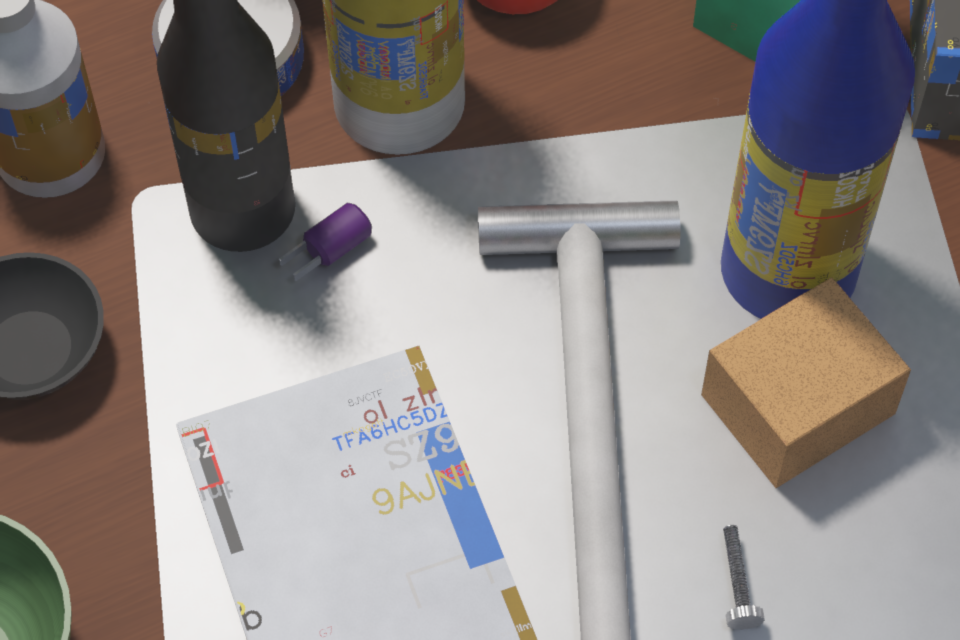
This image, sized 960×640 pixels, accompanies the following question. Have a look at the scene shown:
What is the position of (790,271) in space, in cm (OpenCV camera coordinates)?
(16.2, -2.5, 114.8)

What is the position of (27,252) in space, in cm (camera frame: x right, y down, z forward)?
(-24.4, -3.6, 118.6)

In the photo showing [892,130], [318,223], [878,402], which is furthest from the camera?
[318,223]

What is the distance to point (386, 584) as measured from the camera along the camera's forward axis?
111.0 cm

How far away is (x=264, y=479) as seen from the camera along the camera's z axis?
1139mm

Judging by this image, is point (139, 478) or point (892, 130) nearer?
point (892, 130)

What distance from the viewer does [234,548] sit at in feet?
3.674

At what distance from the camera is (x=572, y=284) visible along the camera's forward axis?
1182 mm

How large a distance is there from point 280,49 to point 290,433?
23.3 centimetres

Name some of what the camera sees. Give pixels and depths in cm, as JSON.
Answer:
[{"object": "box", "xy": [804, 381], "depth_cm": 112.1}, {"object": "plug", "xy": [332, 238], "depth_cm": 120.2}]

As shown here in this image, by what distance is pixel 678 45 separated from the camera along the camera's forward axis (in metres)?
1.291

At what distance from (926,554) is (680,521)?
12.7cm

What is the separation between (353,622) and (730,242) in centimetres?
28.6

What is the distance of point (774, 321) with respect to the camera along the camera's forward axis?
1.139 metres

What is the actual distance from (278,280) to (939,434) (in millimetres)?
367

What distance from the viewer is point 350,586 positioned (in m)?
1.109

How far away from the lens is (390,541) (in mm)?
1121
